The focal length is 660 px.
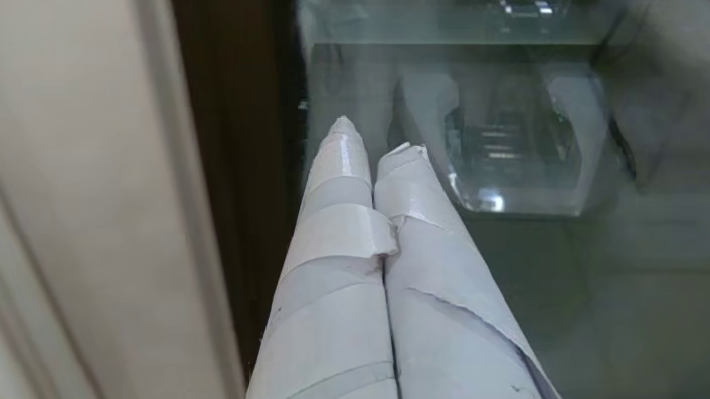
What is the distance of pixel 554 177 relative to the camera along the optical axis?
81.1 cm

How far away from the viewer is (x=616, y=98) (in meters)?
0.740

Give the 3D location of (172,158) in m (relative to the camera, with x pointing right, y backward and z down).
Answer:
(-0.183, -0.649, -0.040)

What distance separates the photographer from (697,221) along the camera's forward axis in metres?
0.856

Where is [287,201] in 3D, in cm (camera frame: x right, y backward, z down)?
(-8.4, -79.6, 0.4)

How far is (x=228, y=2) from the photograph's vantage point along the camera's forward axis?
607mm

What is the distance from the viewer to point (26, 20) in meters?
0.520

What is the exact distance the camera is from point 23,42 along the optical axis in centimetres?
53.3

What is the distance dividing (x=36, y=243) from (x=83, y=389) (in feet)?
0.854

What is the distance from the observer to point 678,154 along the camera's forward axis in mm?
780

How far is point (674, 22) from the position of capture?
0.674 metres

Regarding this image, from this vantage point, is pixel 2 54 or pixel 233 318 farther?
pixel 233 318

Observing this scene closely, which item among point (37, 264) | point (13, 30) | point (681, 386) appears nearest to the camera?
point (13, 30)

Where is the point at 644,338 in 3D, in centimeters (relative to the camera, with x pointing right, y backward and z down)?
(44.4, -103.6, 21.6)

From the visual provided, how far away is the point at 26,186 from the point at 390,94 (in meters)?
0.398

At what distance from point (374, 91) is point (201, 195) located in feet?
0.760

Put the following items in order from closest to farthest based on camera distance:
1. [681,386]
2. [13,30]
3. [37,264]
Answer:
[13,30]
[37,264]
[681,386]

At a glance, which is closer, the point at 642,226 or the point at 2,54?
the point at 2,54

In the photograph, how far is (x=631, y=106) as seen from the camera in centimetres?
74.5

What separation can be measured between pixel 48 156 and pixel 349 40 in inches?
12.78

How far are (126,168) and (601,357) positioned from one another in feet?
2.670

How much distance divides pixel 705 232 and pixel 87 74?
762 mm
